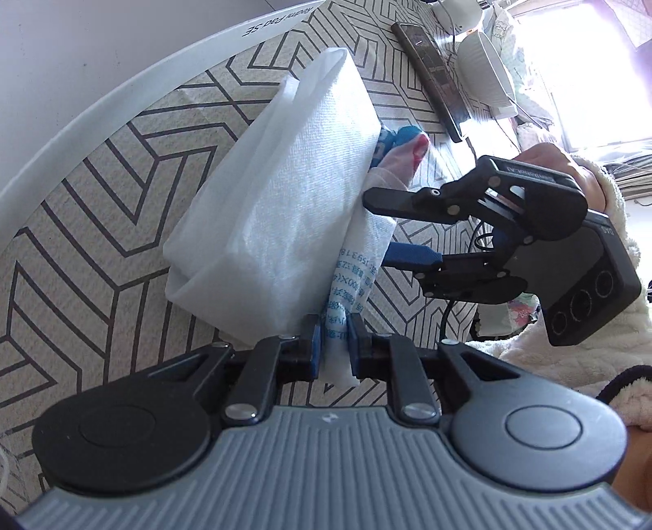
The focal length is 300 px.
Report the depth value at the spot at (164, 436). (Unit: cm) 4.5 cm, roughly.
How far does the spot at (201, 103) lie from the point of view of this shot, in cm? 14.1 cm from the camera.
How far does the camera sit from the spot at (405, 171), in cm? Roughly 16.2 cm.
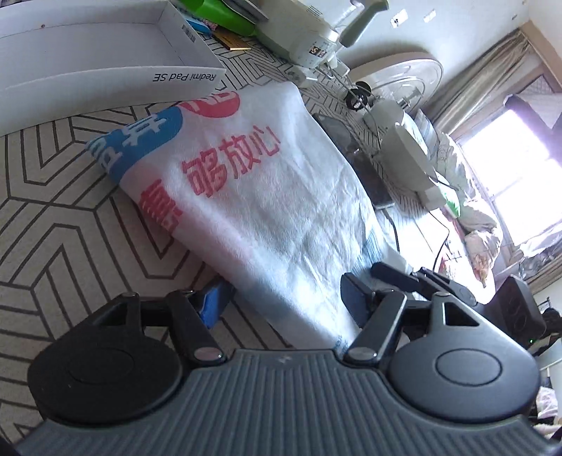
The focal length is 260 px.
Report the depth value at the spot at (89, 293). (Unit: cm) 10.8 cm, roughly.
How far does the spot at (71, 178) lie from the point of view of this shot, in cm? 12.6 cm from the camera.
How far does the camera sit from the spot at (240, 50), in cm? Roughly 35.4 cm.
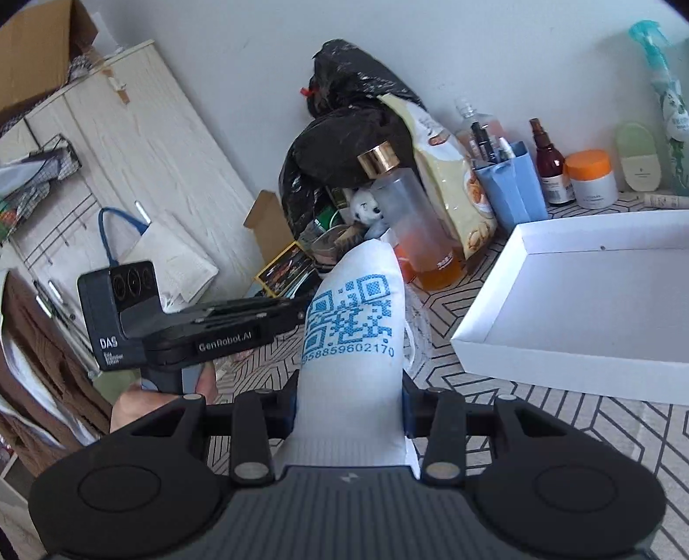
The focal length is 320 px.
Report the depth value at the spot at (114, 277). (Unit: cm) 18.6 cm, roughly.
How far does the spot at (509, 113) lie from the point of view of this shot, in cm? 37.8 cm from the camera.
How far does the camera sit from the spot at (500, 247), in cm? Roughly 39.1 cm.
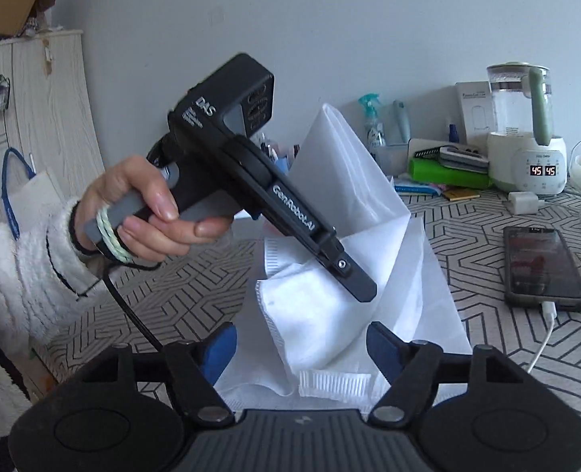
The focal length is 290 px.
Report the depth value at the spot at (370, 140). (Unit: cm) 64.3 cm, roughly.
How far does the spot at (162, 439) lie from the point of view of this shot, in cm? 4.2 cm from the camera.
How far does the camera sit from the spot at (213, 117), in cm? Roughly 17.5 cm.
